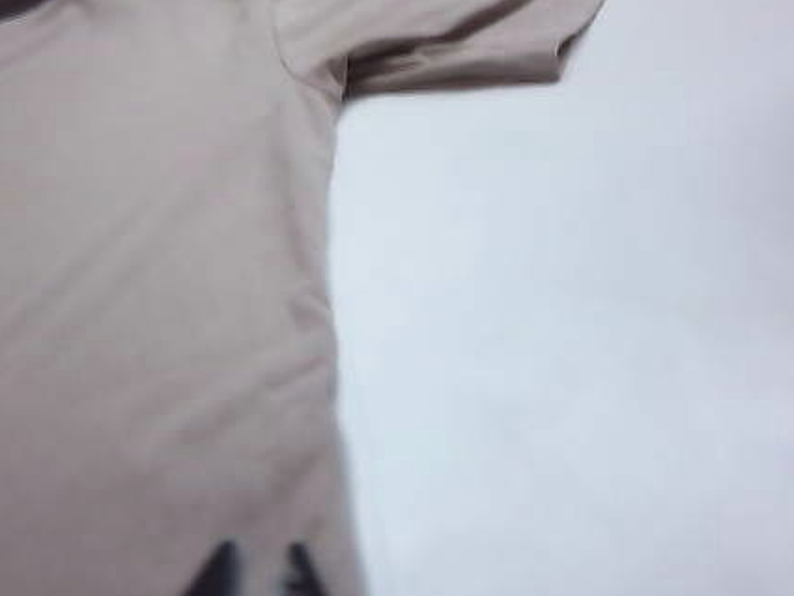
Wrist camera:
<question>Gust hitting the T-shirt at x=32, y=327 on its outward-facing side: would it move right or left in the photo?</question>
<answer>right</answer>
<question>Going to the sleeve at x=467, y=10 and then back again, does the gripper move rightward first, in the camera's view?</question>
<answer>yes</answer>
